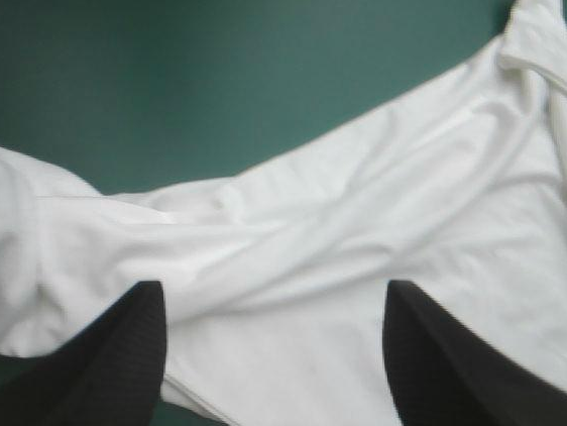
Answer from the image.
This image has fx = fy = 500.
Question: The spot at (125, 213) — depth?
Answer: 327 mm

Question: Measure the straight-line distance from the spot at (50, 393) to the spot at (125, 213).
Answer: 265 mm

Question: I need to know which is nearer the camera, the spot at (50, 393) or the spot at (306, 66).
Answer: the spot at (50, 393)

